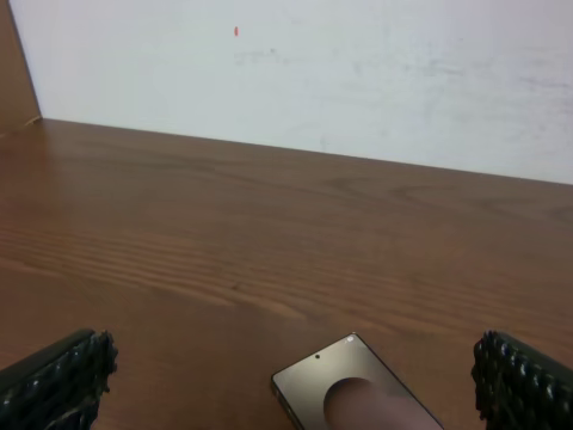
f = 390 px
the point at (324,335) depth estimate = 30.3cm
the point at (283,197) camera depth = 48.4cm
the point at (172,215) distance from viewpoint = 43.4cm
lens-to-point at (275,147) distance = 62.0cm
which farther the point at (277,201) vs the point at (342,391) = The point at (277,201)
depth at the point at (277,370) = 27.4cm
